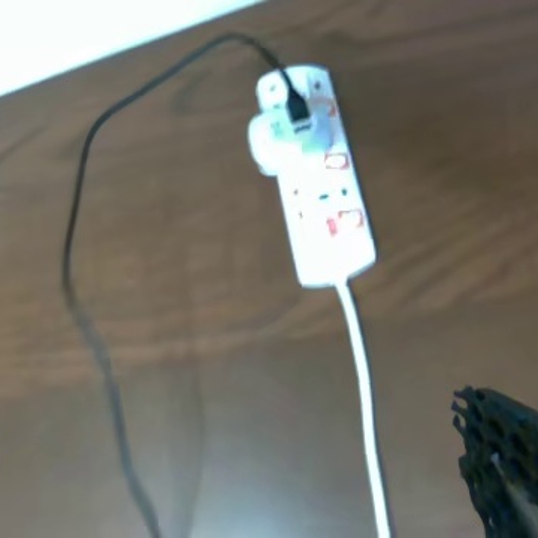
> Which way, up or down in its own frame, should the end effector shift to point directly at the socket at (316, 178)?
Go down.
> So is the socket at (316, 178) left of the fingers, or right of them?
Right.
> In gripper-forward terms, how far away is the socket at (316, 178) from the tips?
Still 0.343 meters.
